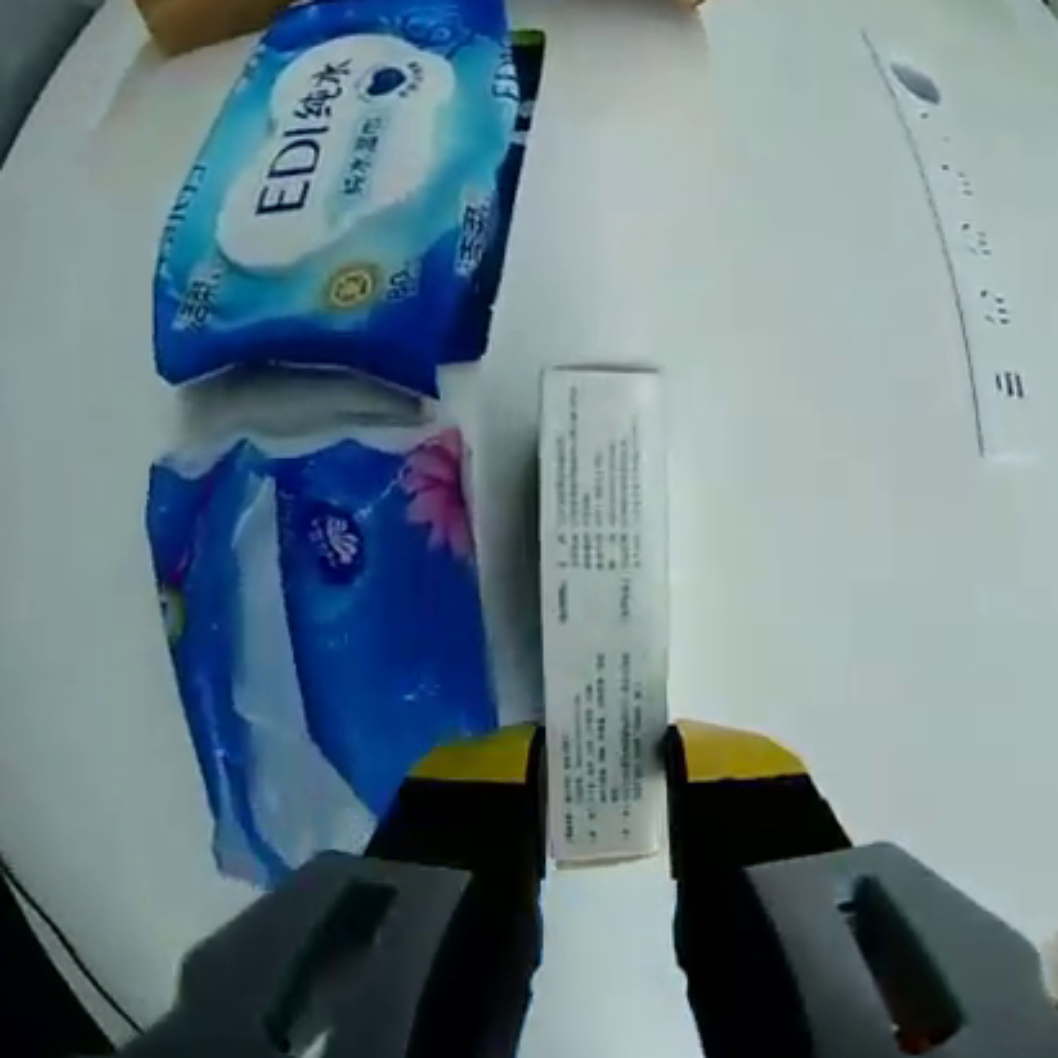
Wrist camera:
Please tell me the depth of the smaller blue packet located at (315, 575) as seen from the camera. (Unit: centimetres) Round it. ~11 centimetres
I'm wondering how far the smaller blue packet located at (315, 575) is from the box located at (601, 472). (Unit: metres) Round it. ~0.07 metres
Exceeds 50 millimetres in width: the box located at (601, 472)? no
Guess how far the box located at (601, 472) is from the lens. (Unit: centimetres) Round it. ~11 centimetres
